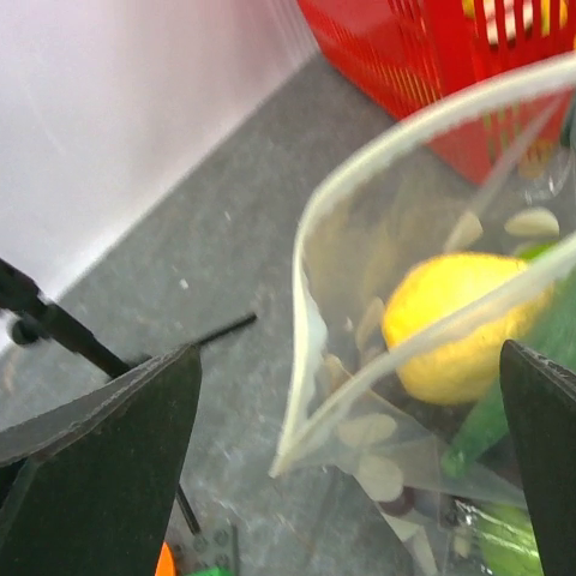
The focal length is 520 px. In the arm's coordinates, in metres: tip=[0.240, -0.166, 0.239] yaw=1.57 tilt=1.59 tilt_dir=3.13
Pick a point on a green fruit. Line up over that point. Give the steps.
Green fruit: at (497, 543)
Where the gripper would land: (467, 540)
Gap right in the image ≈ 0.017 m
Gap up in the image ≈ -0.003 m
Image right, in the arm's axes = (cos(yaw), sin(yaw)) = (cos(1.57), sin(1.57)) = (0.001, 1.000)
Image up, in the arm's axes = (-sin(yaw), cos(yaw)) = (-1.000, 0.001)
Move = gap right × image right + gap up × image up = 0.017 × (0.001, 1.000) + (-0.003) × (-1.000, 0.001) = (0.003, 0.017) m
New position = tip + move = (0.240, -0.166) + (0.003, 0.017) = (0.243, -0.149) m
Distance to move = √(0.003² + 0.017²) = 0.017 m
Lined up already (within 0.02 m)? 0.017 < 0.02, so yes
